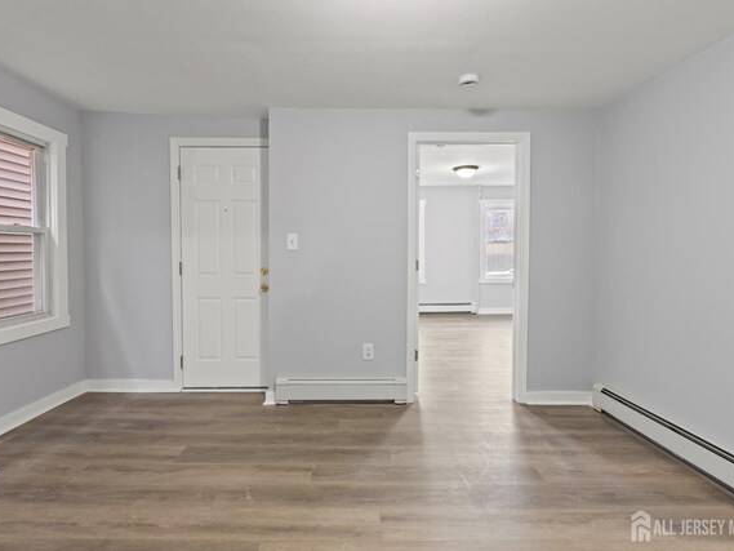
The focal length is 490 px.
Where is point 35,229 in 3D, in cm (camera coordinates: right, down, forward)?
(-232, -32, 336)

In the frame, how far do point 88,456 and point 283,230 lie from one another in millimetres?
1908

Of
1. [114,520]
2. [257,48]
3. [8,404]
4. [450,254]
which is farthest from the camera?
[450,254]

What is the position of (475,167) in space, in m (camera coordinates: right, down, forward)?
(1.50, -1.50, 6.82)

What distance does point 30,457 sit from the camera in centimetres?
267

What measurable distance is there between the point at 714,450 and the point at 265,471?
228 cm

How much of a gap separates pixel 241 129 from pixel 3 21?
5.97 feet

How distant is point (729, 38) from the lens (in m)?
2.45

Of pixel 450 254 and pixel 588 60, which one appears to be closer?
pixel 588 60

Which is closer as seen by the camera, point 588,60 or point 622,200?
point 588,60

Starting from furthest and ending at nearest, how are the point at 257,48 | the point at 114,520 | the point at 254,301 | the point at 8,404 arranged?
the point at 254,301 → the point at 8,404 → the point at 257,48 → the point at 114,520

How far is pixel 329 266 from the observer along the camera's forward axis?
372 cm

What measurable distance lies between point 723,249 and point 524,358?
5.25ft

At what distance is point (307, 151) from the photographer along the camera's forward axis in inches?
144

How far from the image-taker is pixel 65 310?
3596 millimetres

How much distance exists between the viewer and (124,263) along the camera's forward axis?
391 cm

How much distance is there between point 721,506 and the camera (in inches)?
88.8

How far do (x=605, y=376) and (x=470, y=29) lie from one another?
2610mm

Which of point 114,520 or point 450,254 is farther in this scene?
point 450,254

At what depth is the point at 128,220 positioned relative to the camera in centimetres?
390

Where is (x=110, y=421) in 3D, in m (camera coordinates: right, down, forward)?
(-1.74, 0.98, 3.27)

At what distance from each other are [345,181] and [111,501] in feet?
8.22

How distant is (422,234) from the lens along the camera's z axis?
8.75 metres
